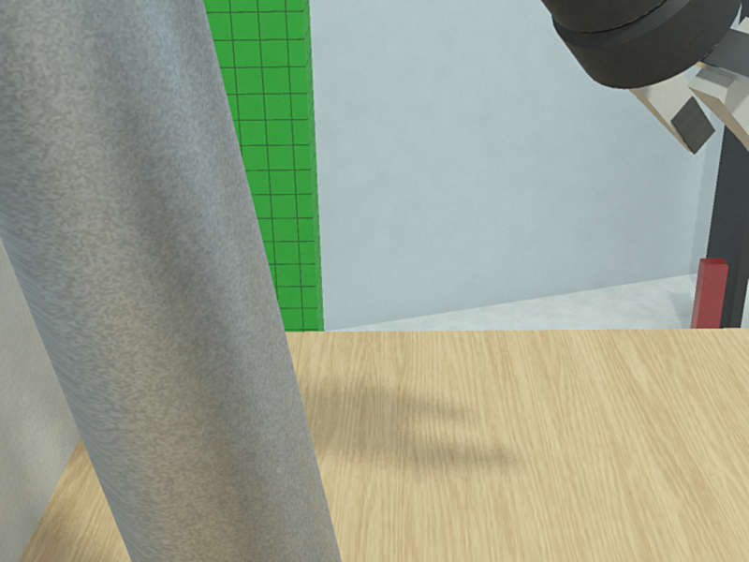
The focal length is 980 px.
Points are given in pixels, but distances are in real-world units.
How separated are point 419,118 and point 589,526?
2.057 metres

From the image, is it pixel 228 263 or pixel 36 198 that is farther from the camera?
pixel 228 263

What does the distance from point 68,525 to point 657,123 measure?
2533mm

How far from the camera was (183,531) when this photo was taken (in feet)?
1.135

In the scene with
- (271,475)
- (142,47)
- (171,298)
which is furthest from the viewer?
(271,475)

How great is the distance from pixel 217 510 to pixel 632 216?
2904mm

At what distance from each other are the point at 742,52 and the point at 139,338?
27.8 centimetres

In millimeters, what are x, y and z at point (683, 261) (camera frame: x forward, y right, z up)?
(3232, 1022, 63)

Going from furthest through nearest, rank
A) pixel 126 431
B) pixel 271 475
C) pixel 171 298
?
pixel 271 475, pixel 126 431, pixel 171 298

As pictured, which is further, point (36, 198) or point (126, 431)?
point (126, 431)

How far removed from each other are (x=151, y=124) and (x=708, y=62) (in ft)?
0.850

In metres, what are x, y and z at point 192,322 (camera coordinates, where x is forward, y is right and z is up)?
(0.307, -0.057, -0.013)

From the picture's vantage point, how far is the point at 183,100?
0.282m

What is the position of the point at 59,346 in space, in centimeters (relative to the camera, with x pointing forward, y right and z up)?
(31.4, -10.1, -2.1)

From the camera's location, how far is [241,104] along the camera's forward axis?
1.766 m

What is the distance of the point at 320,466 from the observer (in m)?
0.882

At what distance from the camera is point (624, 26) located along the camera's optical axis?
0.410 meters

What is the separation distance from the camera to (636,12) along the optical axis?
40.2 cm

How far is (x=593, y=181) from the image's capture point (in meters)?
3.001

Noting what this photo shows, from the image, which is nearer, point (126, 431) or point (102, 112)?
point (102, 112)

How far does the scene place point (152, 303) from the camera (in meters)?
0.298

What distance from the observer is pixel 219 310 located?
311mm

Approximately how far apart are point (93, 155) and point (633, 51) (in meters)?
0.244
